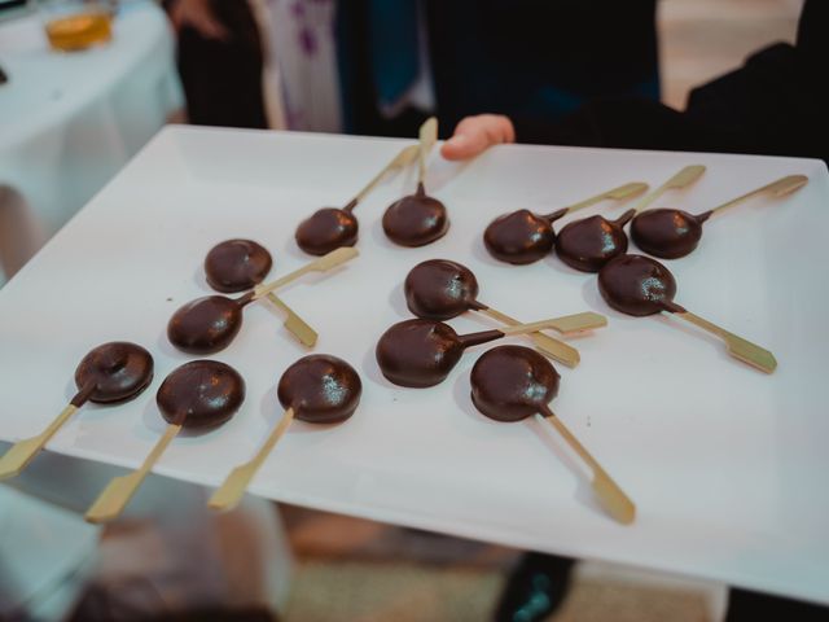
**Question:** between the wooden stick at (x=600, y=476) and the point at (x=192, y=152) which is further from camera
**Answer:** It's the point at (x=192, y=152).

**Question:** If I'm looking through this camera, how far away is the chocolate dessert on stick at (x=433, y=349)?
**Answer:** Roughly 0.501 m.

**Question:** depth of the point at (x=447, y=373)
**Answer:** The depth is 0.508 m.

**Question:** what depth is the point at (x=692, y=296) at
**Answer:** Depth: 0.549 m.

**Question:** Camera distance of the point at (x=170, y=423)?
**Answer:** Depth: 0.482 m.

